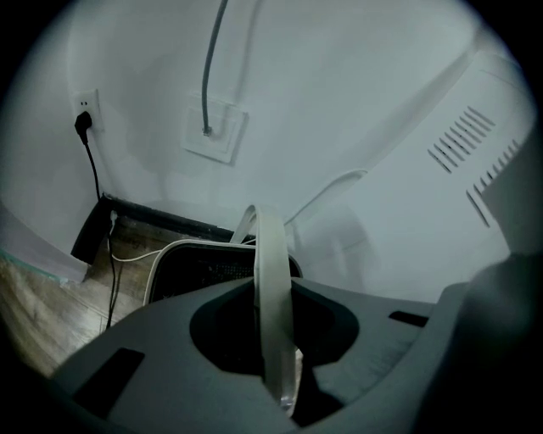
1. I want to know how far the handle at (269, 255) is from the spot at pixel (170, 152). Spell it out.
twenty-four centimetres
2. Looking at this photo, what's the depth of the handle at (269, 255)? Spell it out.
nine centimetres
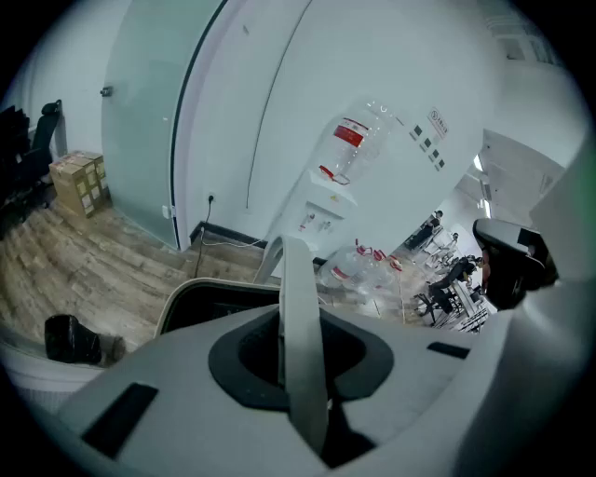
3. I want to know how far the strap at (301, 325) is from the spot at pixel (213, 151). Spell it out.
one hundred centimetres
4. Looking at this photo, what's the depth of the spot at pixel (335, 223)? Spell it out.
seventy-seven centimetres
